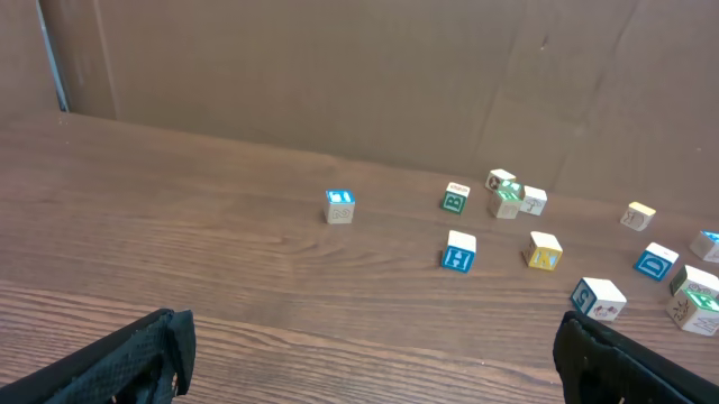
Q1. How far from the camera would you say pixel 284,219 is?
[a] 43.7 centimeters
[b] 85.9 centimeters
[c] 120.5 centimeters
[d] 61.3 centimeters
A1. a

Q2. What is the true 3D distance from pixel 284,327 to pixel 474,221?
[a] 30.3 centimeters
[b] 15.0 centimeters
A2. a

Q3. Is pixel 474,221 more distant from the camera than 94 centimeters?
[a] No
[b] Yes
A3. a

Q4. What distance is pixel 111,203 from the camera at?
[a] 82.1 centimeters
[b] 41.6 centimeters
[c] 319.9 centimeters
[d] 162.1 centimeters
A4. b

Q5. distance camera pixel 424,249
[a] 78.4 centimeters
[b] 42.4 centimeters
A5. b

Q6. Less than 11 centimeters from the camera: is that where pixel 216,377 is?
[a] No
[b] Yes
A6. a

